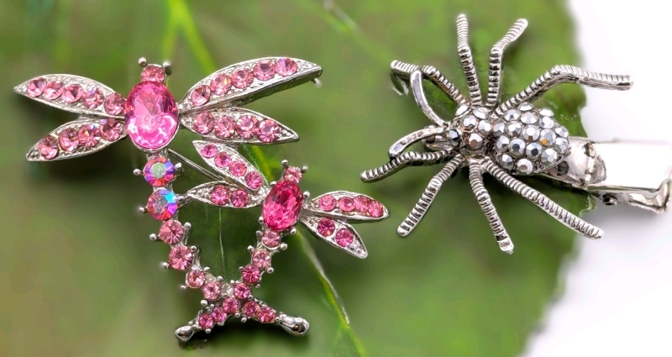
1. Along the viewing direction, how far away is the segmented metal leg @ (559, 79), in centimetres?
~11.7 centimetres
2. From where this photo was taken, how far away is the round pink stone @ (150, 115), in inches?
~4.5 inches
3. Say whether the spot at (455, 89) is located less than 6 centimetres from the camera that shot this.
no
